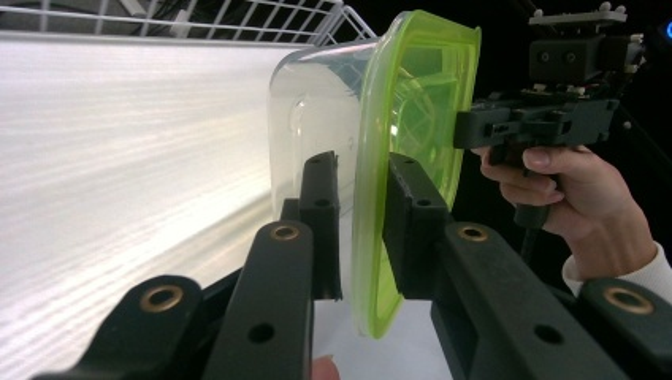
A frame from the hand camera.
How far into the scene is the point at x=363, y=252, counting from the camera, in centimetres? 10.4 centimetres
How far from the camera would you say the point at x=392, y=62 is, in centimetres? 9.8 centimetres
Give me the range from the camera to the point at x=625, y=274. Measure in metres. 0.286 metres
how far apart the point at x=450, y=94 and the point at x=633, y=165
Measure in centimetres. 112.7 centimetres
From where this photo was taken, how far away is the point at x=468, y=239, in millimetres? 73 millimetres
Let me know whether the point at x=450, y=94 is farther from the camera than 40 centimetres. No
